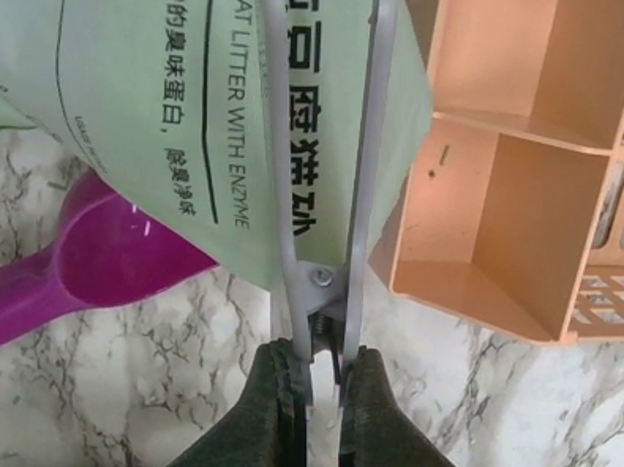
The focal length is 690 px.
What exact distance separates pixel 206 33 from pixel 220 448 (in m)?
0.09

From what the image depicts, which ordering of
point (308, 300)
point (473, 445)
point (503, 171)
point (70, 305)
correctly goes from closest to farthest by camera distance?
1. point (308, 300)
2. point (70, 305)
3. point (503, 171)
4. point (473, 445)

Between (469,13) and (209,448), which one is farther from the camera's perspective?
(469,13)

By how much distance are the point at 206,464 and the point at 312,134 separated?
70 millimetres

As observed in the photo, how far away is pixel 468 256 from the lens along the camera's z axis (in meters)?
0.36

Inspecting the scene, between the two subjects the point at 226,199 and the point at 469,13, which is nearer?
the point at 226,199

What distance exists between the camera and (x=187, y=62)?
150mm

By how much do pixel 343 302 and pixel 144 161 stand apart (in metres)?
0.06

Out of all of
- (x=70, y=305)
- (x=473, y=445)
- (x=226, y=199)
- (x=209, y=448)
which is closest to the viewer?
(x=209, y=448)

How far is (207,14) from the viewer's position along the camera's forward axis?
0.15m

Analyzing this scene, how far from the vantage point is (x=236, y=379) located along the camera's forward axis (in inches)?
13.92

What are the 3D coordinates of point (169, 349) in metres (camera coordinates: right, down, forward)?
(-0.069, 0.057, 0.339)

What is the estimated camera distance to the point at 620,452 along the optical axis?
17.38 inches

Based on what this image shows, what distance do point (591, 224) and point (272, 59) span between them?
0.19m

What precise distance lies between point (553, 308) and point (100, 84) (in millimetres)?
206

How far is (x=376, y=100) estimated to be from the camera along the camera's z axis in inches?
4.70

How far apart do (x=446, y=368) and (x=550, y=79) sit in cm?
17.0

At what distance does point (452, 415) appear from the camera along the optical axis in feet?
1.29

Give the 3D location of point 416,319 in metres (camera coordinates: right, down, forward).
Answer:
(0.057, 0.047, 0.366)

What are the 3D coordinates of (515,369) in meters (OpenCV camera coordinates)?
(0.121, 0.081, 0.395)

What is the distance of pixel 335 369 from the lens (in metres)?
0.12

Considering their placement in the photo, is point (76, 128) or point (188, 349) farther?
point (188, 349)

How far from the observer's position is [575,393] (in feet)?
1.35
